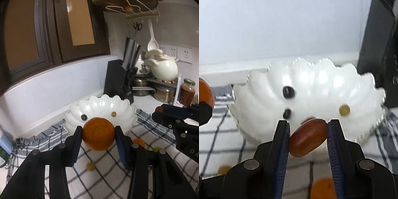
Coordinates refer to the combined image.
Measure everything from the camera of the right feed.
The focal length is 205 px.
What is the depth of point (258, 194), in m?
0.063
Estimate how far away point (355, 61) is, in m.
0.551
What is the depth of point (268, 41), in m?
0.512
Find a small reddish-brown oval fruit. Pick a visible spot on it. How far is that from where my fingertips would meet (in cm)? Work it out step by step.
Where the fingertips would meet: pixel (310, 127), depth ≈ 12.9 cm
Small reddish-brown oval fruit: pixel (307, 136), depth ≈ 11.8 cm
Forward = object depth - fingertip depth = 11.8 - 12.9 = -1.1 cm
Right of the fingertips ≈ -0.1 cm
Down from the fingertips ≈ 0.3 cm
Total distance = √(forward² + right² + down²) = √((-1.1)² + (-0.1)² + 0.3²) = 1.1 cm
